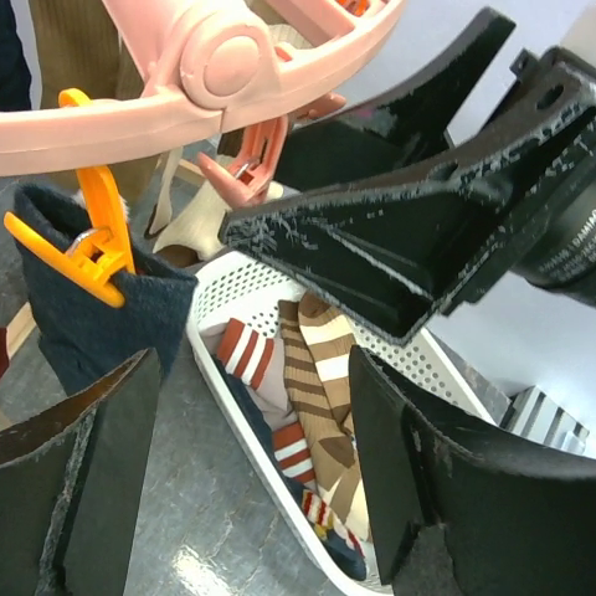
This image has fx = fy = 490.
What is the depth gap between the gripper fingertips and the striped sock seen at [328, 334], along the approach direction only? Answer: 25 cm
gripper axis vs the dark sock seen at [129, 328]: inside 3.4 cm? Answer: No
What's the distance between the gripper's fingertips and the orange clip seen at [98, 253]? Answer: 6 cm
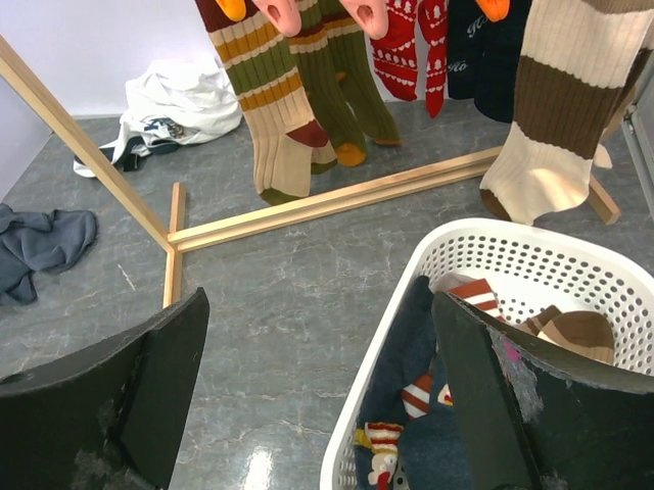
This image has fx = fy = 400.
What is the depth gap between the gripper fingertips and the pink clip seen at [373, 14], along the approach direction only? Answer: 16 cm
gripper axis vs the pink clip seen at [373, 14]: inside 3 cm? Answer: No
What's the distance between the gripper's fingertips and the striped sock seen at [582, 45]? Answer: 23 cm
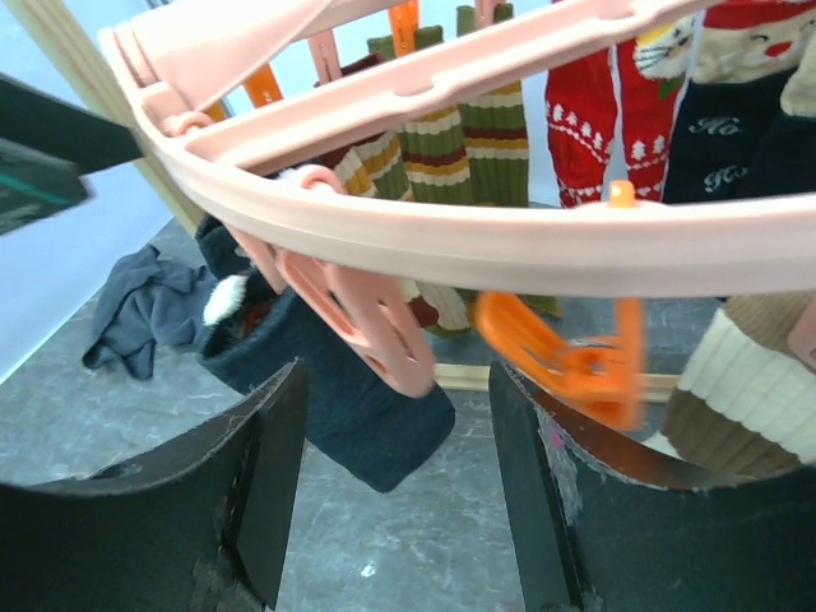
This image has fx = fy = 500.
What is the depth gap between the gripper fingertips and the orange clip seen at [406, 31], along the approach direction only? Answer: 26 cm
